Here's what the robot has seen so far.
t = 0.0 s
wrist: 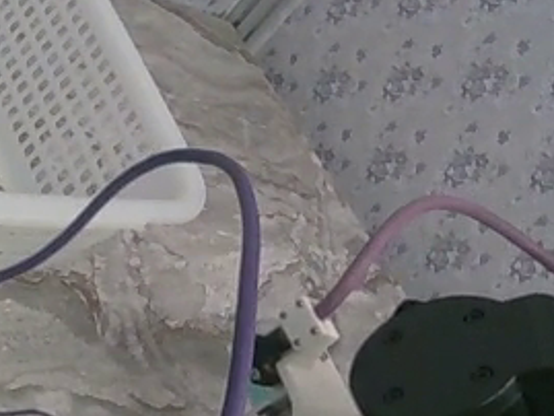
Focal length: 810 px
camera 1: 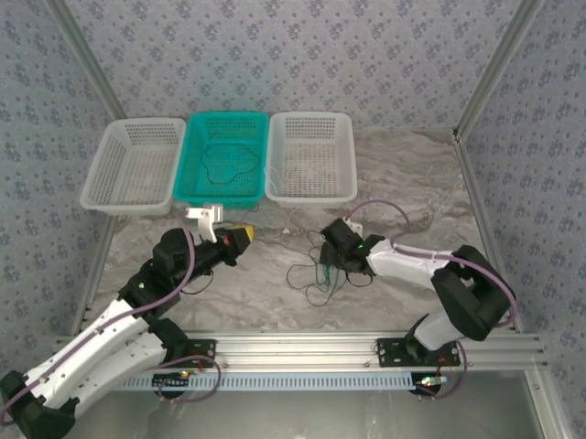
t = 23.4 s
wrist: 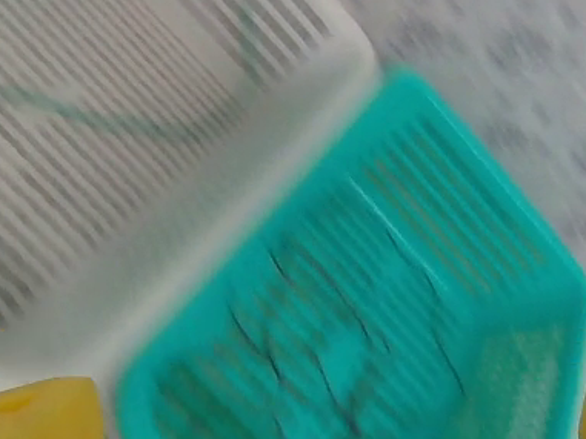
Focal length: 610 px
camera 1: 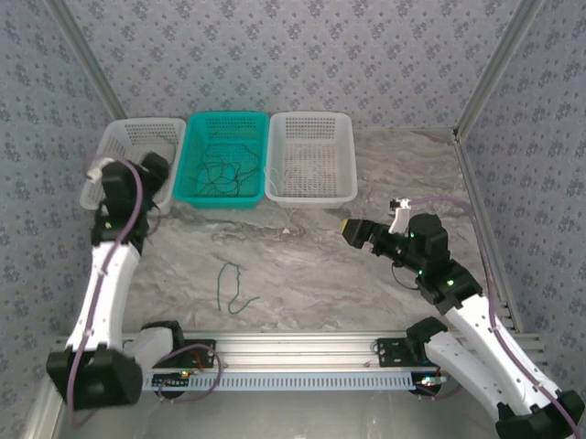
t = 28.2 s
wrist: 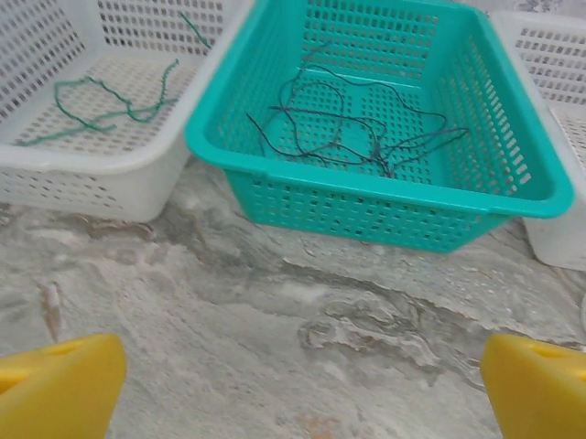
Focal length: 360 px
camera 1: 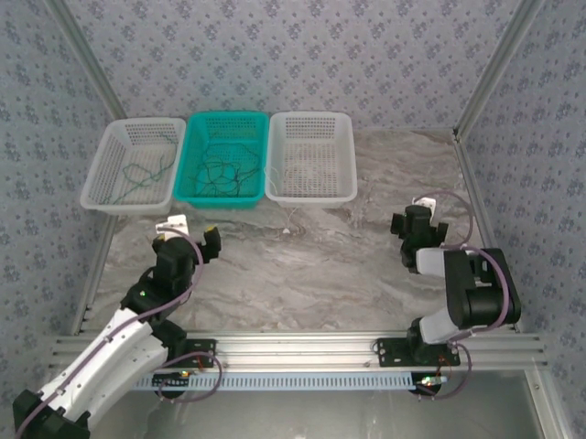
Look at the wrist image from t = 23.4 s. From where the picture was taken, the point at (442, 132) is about 0.481 m away.
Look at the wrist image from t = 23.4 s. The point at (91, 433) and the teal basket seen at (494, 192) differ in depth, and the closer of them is the point at (91, 433).
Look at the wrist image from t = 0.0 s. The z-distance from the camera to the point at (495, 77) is 0.825 m.
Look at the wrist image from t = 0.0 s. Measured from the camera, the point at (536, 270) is 0.790 m away.
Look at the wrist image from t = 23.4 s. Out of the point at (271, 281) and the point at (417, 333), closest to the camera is the point at (271, 281).
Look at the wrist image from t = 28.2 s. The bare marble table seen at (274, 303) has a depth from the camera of 0.279 m.
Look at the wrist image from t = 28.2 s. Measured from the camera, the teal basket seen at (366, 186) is 0.220 m away.
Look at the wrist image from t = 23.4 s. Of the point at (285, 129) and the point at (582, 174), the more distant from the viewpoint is the point at (582, 174).
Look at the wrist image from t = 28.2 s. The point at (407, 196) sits 0.219 m from the camera.
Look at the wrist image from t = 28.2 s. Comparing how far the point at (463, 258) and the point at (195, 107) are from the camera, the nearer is the point at (195, 107).
